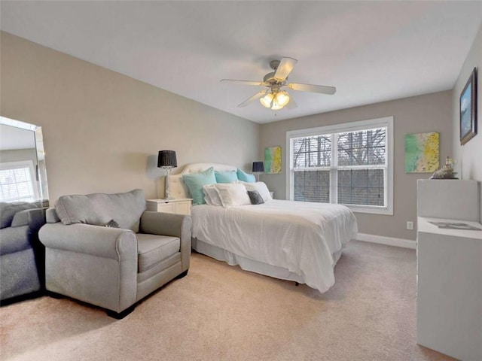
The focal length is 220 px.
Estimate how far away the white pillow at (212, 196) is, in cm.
322.2
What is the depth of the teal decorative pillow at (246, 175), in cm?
427.7
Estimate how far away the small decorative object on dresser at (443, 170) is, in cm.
224.6
